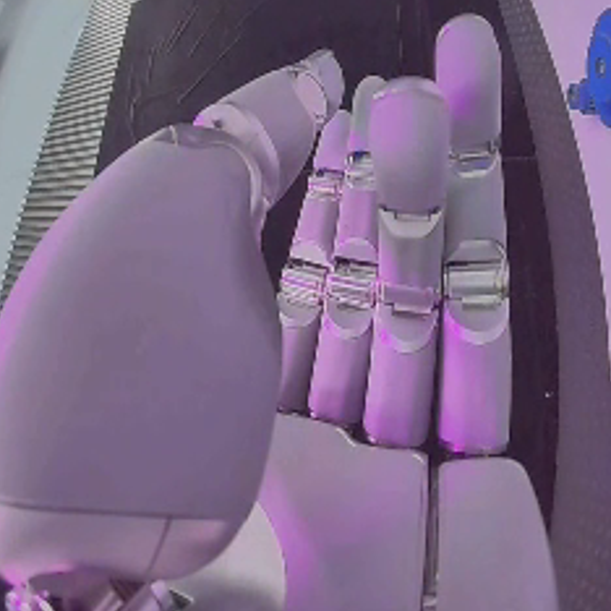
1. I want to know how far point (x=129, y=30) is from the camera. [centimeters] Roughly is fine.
102cm, roughly.
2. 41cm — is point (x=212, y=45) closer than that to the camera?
no
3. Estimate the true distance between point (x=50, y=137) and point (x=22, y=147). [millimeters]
Best guess: 367mm.
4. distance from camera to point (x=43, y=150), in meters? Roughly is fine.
About 1.02m.
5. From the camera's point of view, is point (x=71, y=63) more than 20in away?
yes
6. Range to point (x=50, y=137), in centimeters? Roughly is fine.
Somewhere near 102cm.
